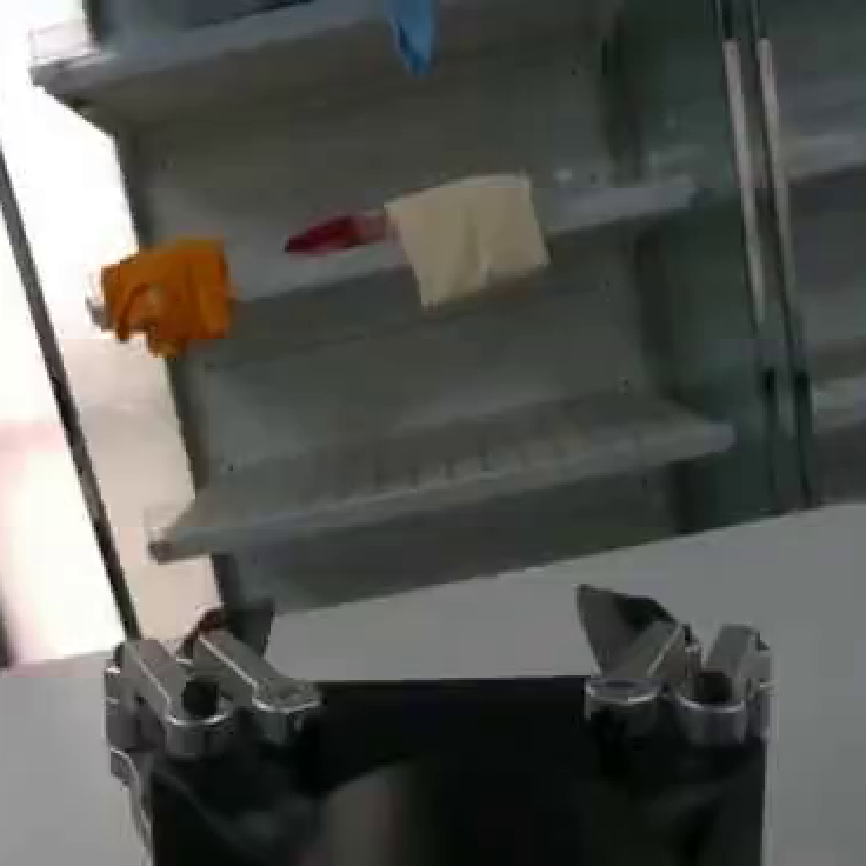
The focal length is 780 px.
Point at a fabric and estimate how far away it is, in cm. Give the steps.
Position in the image: (467, 229)
Opposite edges: (406, 255), (535, 218)
Size in pixels = √((535 - 406)² + (255 - 218)²) = 134 px
Actual size ≈ 19.0 cm
Depth = focal length × actual size / size in pixels = 780 × 19.0 / 134 = 110.6 cm
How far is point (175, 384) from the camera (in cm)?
153.0
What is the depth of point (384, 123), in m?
1.456
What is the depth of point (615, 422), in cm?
131.4
